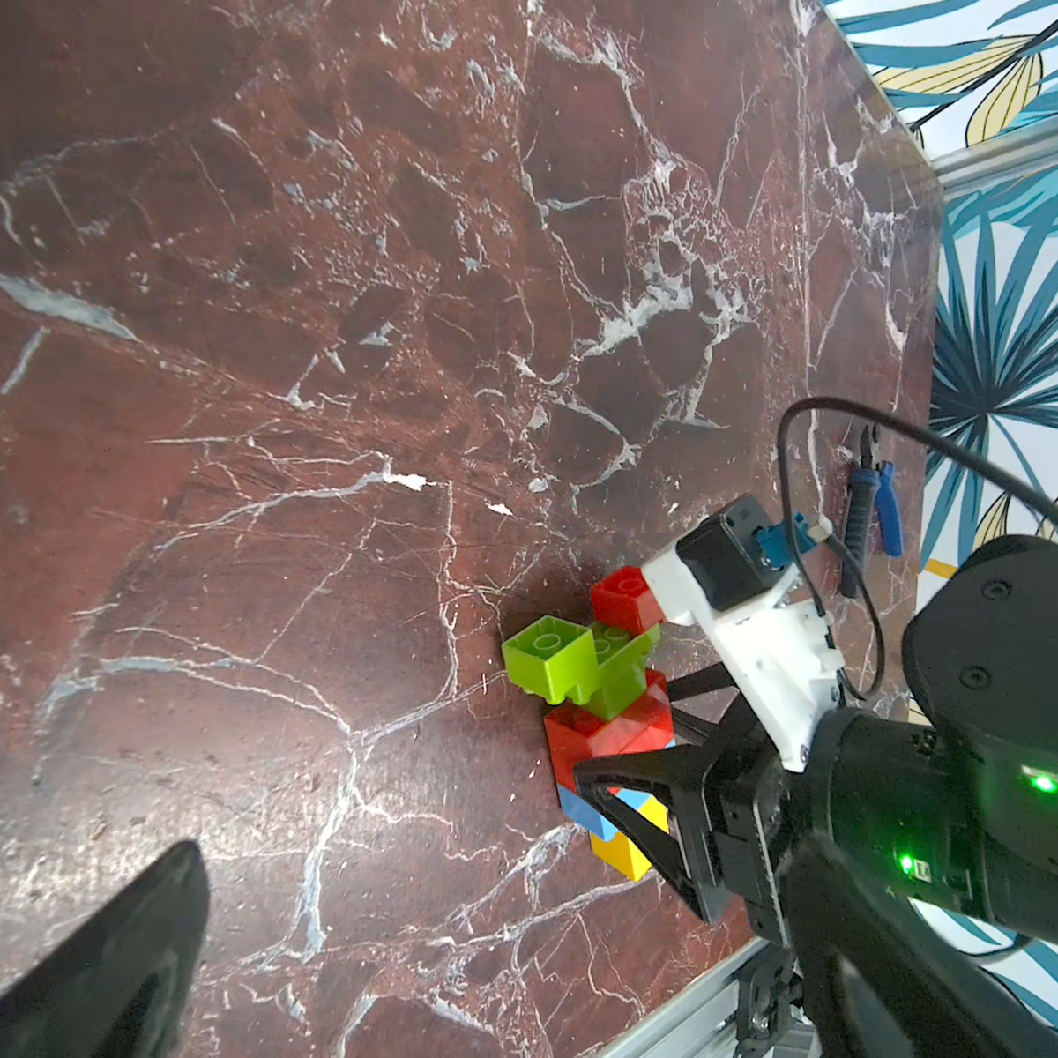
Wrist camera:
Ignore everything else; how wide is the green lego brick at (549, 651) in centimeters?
about 4.3 cm
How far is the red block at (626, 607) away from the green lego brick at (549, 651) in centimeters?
about 5.6 cm
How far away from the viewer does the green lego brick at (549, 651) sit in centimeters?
about 27.3 cm
